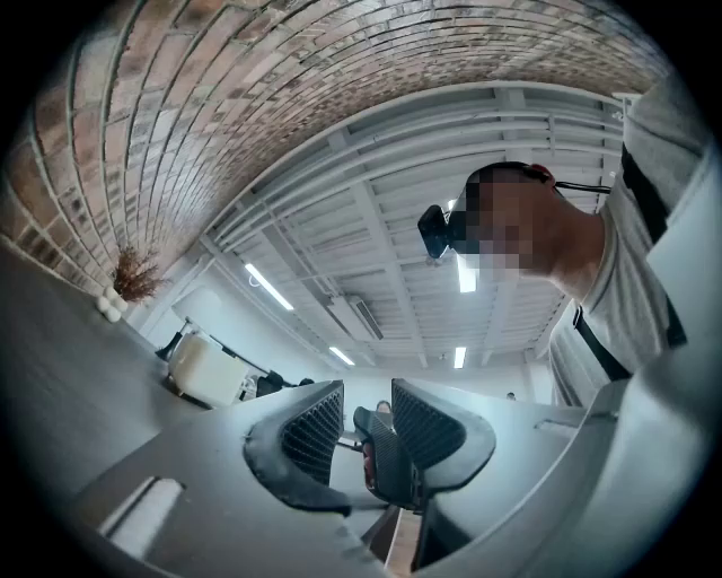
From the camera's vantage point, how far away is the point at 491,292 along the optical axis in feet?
7.96

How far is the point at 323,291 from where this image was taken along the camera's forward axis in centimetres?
323.2

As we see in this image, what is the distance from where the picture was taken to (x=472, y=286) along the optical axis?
5.780ft

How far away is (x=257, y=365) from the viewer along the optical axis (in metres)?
3.65

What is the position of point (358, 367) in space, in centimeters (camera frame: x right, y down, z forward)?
(-14.8, 244.6, 507.4)

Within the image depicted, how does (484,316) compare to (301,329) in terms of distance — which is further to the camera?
(301,329)

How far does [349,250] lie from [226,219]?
8.230 ft

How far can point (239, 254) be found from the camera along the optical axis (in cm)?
320.5

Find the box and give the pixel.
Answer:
[209, 370]

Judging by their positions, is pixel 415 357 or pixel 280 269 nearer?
pixel 280 269

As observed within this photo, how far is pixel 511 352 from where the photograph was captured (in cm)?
342.6

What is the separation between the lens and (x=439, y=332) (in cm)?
353.0

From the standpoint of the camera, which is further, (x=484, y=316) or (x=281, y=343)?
(x=281, y=343)

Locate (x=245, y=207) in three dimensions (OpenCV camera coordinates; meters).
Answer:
(-1.726, -1.217, 2.069)

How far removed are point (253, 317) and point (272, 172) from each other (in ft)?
10.77

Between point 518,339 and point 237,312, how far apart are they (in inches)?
254.70

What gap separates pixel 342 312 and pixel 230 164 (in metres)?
2.87

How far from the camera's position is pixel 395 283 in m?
2.54
